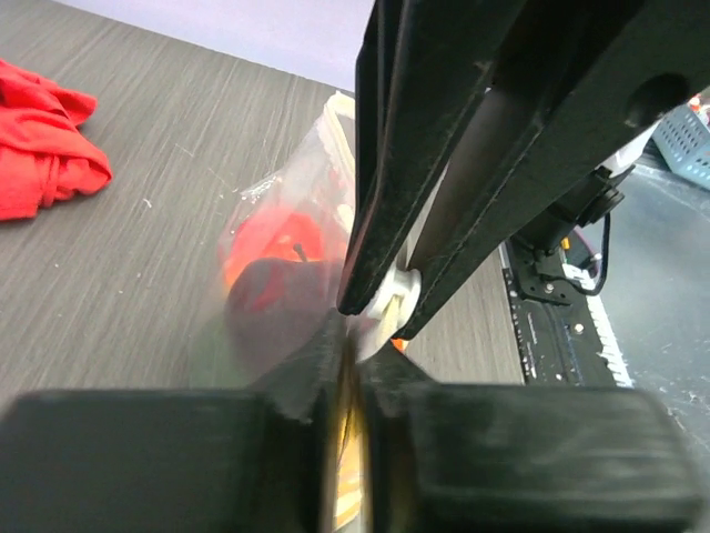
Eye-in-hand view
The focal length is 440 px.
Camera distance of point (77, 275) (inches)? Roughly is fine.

14 in

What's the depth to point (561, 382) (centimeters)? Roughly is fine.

44 cm

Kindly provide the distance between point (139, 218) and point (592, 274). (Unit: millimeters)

538 mm

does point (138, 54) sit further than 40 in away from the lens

no

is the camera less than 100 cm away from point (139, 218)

yes

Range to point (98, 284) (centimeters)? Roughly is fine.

36 cm

